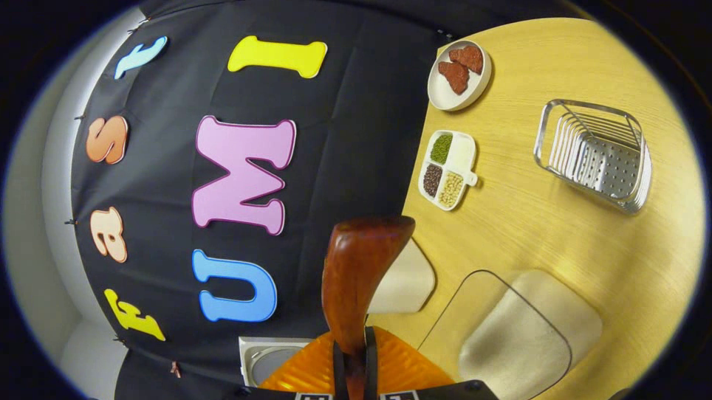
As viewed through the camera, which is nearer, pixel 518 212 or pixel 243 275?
pixel 518 212

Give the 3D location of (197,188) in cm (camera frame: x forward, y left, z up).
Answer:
(60.0, 47.5, 5.2)

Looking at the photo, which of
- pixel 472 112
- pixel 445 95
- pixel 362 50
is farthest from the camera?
pixel 362 50

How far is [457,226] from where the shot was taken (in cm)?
40.0

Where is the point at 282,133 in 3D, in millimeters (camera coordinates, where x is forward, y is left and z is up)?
(621, 203, 216)

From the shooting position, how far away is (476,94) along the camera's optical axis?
33.3 cm

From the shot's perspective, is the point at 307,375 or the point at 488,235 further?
the point at 488,235

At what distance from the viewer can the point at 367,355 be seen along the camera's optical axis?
0.093 metres

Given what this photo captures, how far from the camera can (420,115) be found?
2.237 feet

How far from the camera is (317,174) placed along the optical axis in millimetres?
669

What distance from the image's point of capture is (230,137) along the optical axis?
1.940 feet

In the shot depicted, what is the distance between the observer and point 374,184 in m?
0.707

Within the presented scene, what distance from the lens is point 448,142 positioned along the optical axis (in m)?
0.430

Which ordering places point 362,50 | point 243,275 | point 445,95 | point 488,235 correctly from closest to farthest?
point 488,235, point 445,95, point 362,50, point 243,275

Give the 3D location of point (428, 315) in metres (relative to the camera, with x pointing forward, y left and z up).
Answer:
(0.429, -0.157, -0.272)

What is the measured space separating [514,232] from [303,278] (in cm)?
65.6

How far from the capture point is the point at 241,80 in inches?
22.01

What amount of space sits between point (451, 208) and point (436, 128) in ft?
0.727

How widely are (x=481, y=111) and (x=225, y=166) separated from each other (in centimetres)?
64.8

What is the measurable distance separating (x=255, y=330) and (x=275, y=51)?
107.7 centimetres

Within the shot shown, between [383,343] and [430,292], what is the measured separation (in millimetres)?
366

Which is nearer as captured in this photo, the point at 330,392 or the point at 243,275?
the point at 330,392

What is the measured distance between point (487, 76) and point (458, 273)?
396 mm
